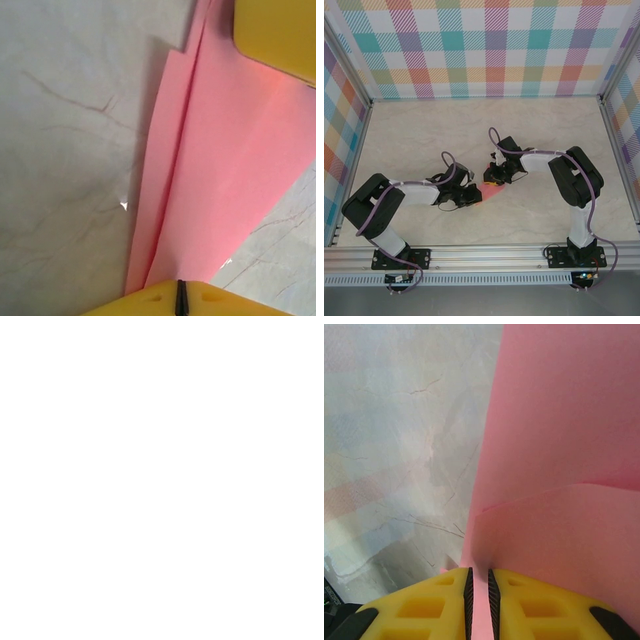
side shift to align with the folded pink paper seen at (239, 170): 0.7 in right
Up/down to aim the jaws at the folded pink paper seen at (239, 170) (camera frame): up
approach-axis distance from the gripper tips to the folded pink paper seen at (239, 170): 0.9 in
